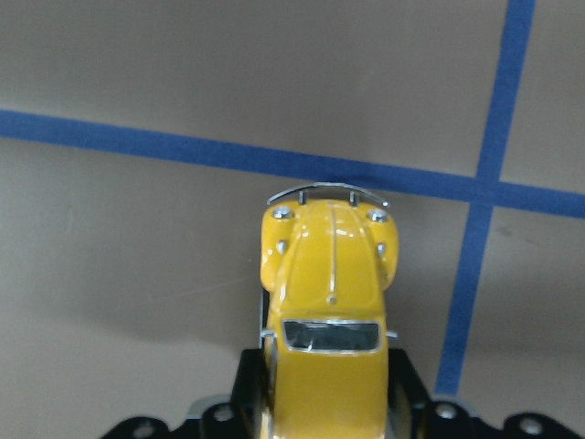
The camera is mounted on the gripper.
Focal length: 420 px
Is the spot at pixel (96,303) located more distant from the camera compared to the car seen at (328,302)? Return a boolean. true
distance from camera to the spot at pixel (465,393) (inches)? about 7.1 inches
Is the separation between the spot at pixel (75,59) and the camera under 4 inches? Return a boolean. false
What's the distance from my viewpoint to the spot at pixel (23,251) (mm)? about 162 millimetres
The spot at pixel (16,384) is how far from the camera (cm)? about 16.8 centimetres
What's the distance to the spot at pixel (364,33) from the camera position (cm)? about 16.0 centimetres
